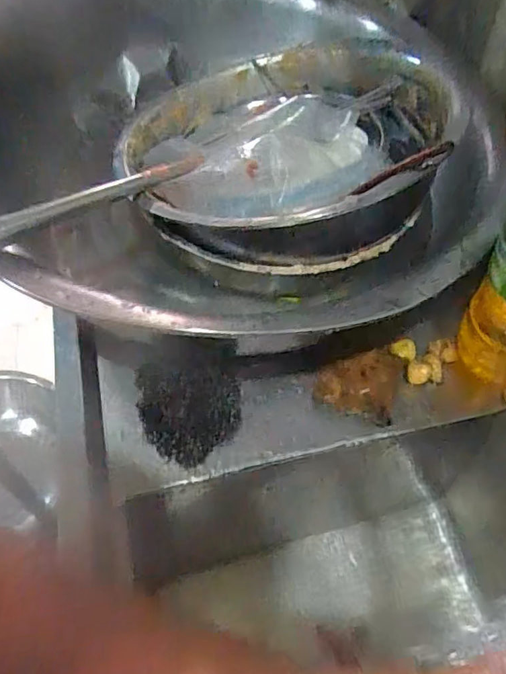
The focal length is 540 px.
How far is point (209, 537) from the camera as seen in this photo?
674 mm

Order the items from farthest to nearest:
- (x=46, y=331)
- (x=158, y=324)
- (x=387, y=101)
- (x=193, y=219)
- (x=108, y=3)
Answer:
(x=46, y=331) → (x=108, y=3) → (x=387, y=101) → (x=193, y=219) → (x=158, y=324)

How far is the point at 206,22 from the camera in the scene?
0.831 m

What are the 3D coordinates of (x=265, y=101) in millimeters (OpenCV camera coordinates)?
(17, -316, 704)

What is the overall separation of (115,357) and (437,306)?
1.166ft

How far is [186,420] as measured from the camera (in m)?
0.499

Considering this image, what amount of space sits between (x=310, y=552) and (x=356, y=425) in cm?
25.6

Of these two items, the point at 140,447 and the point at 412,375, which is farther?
the point at 412,375

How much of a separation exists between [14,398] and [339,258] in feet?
3.005

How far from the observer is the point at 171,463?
0.491 meters

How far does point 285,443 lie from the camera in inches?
20.62

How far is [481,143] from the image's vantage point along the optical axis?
543 mm

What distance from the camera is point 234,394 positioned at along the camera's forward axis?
1.663 feet

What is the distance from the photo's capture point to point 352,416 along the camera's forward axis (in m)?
0.533

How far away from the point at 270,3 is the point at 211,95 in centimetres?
25.3

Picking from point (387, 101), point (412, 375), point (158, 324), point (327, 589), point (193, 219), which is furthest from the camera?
point (327, 589)

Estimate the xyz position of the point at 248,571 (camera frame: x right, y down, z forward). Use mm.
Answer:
(-5, 287, 688)

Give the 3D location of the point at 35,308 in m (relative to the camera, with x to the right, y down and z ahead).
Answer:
(-0.816, -0.112, 2.064)

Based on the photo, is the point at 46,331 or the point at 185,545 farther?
the point at 46,331

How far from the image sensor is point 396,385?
560 millimetres

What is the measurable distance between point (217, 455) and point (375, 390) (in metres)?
0.170

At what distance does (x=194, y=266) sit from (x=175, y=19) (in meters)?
0.474

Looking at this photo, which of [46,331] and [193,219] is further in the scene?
[46,331]
